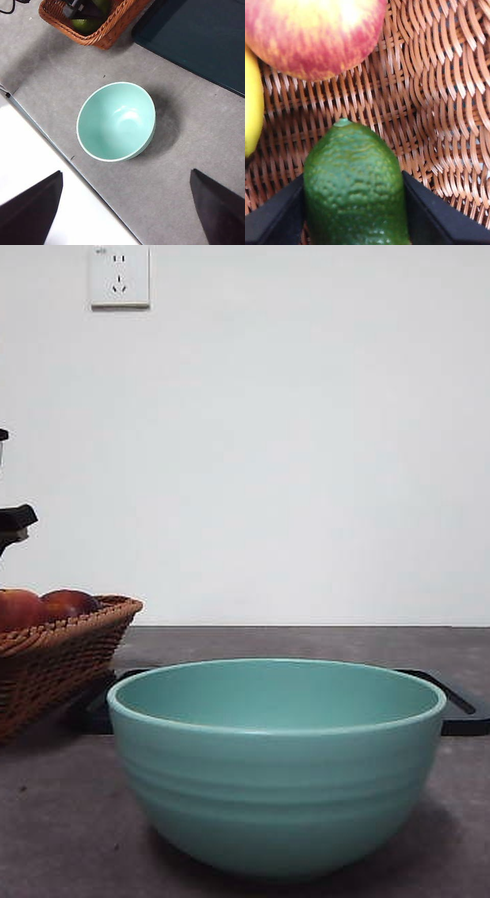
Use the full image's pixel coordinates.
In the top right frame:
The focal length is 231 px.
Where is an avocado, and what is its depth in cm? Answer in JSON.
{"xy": [351, 188], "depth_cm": 8.7}
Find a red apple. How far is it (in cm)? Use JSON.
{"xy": [308, 36], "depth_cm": 9.0}
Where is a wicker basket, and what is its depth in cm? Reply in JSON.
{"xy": [453, 102], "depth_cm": 12.8}
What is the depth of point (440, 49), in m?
0.130
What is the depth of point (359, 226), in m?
0.085
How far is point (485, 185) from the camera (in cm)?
12.3
